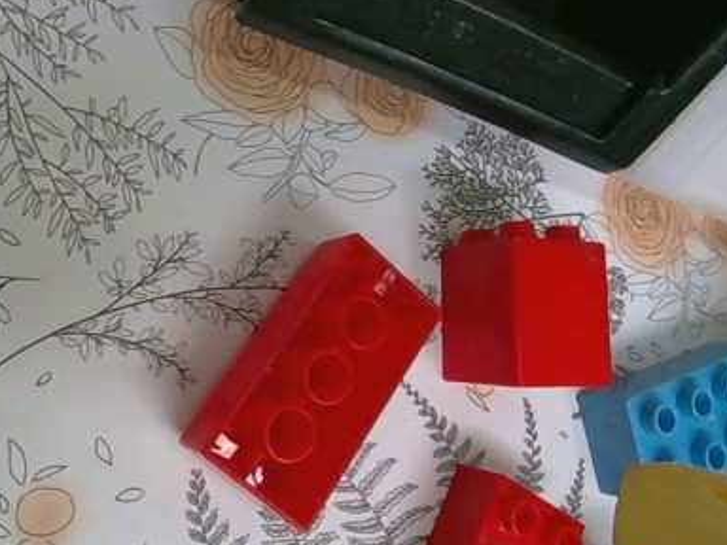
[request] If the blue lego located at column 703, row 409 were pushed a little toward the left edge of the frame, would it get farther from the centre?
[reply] no
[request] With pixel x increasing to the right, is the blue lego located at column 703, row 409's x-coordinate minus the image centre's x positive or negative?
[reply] positive
